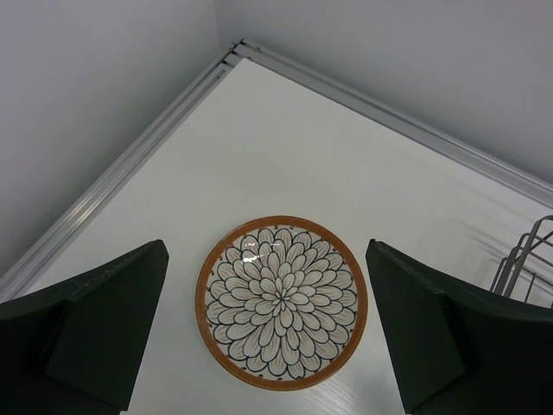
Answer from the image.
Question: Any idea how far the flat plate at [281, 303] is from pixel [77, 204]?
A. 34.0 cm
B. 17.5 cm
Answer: A

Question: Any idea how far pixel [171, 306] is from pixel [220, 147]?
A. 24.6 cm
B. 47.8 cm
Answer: A

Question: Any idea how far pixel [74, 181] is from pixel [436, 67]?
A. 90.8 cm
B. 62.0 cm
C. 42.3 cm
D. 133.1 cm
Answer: B

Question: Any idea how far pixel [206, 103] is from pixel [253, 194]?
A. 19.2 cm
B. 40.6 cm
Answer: A

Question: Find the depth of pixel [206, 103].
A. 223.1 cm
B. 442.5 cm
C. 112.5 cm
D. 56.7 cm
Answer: D

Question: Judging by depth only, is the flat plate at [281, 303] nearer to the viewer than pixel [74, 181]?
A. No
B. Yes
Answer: B

